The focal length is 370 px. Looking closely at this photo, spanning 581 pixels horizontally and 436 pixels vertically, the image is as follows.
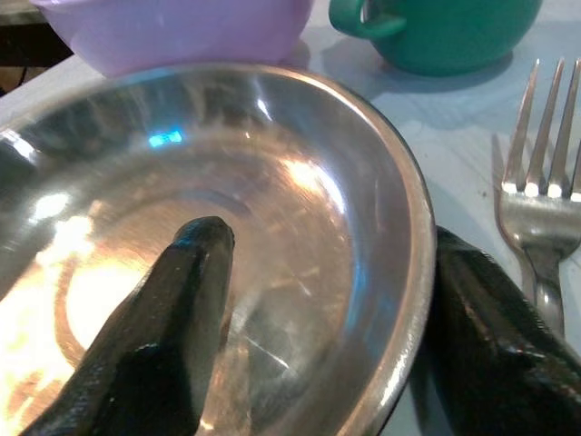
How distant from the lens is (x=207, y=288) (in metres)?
0.078

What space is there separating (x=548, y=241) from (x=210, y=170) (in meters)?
0.124

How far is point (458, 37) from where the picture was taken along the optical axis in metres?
0.151

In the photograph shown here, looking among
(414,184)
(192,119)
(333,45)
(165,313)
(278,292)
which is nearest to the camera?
(165,313)

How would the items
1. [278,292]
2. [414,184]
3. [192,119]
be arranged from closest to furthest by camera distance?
[414,184] < [278,292] < [192,119]

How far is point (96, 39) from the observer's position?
6.10 inches

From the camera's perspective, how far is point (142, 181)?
16.3cm

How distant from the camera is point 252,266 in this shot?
0.125 m

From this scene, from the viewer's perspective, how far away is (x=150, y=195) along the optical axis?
160mm

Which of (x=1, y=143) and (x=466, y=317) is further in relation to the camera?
(x=1, y=143)

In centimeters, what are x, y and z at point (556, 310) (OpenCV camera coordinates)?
(6.1, 2.2, 8.4)

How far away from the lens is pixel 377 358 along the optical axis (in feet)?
0.229

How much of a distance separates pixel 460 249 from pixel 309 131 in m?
0.079

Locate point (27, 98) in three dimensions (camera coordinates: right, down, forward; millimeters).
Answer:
(-182, -78, 253)

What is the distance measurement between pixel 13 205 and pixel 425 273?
163 millimetres

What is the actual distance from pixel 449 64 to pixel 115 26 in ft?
0.463

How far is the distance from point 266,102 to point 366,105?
0.150ft

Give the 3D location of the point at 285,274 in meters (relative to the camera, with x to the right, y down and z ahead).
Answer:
(-0.002, 0.020, 0.119)

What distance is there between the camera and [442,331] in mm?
77

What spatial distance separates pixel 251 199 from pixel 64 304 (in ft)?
0.256

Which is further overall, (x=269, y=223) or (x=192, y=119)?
(x=192, y=119)

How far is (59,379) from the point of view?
11.3 centimetres
